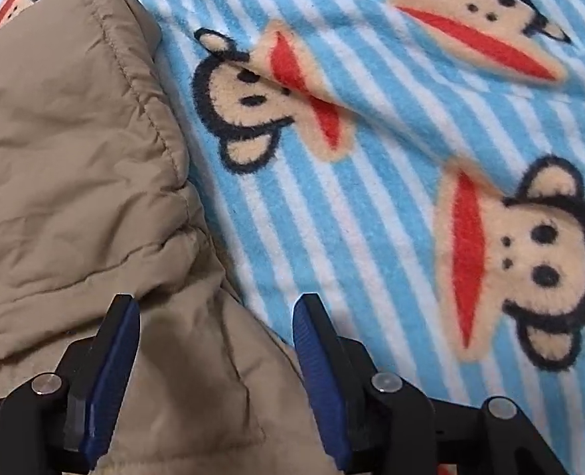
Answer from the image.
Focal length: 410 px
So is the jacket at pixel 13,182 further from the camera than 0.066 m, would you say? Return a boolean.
true

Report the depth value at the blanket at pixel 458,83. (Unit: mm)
139 mm

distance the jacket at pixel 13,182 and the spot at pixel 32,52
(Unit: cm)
6.5 cm

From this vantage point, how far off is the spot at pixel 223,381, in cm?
12.7 cm

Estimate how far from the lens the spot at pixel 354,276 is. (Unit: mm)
148 mm

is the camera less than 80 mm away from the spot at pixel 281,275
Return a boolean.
false

